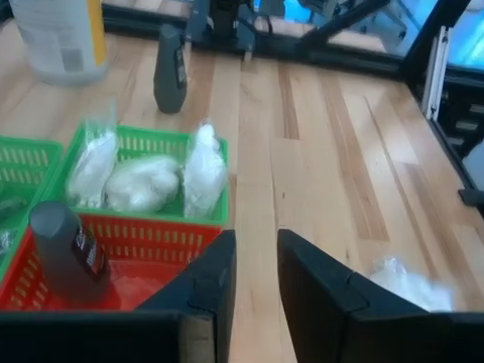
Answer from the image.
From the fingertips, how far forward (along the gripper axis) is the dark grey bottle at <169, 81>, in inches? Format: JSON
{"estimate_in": 13.0}

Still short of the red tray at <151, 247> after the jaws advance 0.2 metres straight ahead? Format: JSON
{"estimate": false}

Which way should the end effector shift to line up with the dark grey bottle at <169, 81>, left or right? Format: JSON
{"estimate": "left"}

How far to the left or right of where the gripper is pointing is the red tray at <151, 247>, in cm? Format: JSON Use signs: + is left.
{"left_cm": 8.2}

